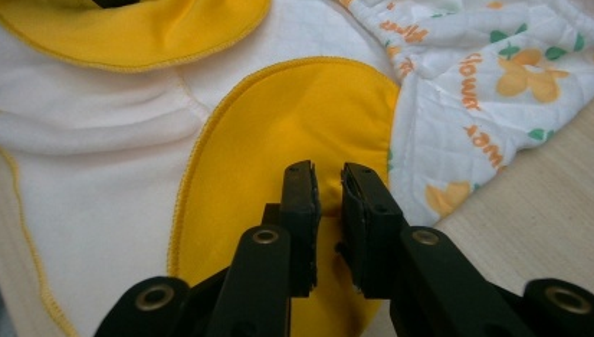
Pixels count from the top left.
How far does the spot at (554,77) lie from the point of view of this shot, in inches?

5.2 inches

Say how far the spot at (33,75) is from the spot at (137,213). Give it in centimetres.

8.5 centimetres

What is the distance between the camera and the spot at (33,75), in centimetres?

13.8 centimetres

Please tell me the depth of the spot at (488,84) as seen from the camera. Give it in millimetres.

126 millimetres

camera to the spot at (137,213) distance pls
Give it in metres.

0.115 metres

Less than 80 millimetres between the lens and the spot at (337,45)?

no

